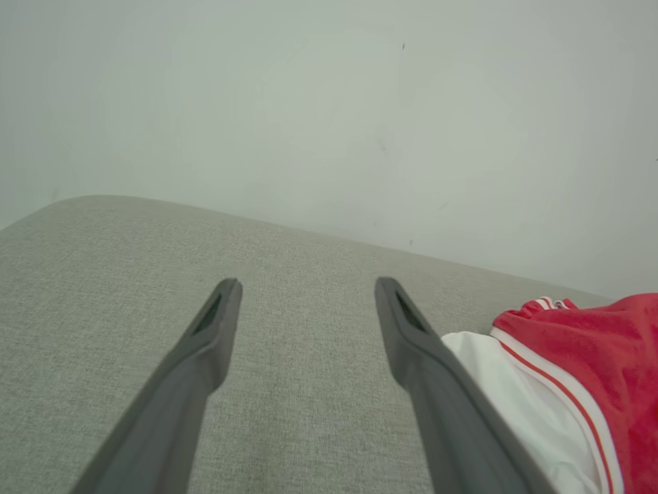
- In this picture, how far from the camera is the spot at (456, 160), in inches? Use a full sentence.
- The depth of the spot at (456, 160) is 26.7 in.
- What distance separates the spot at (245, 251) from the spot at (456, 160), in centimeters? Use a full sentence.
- The actual distance between the spot at (245, 251) and the spot at (456, 160) is close to 50.4 cm.
